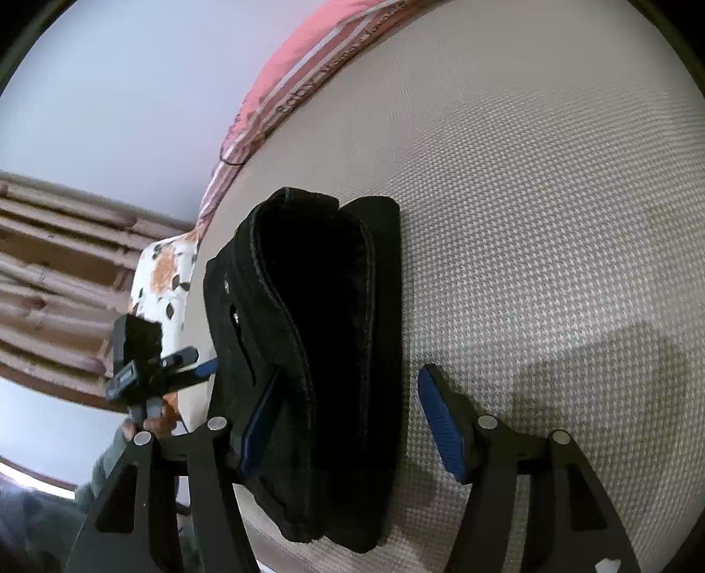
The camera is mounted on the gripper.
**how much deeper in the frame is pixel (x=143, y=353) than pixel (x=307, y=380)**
18.2 cm

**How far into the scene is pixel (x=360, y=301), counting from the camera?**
13.4 cm

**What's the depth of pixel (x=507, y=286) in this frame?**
9.8 cm

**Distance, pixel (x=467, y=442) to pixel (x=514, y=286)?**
6.3 cm

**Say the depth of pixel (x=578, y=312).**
7.3 cm

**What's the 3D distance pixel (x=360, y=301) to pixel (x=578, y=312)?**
9.9 cm

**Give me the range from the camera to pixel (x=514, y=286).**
9.5 cm

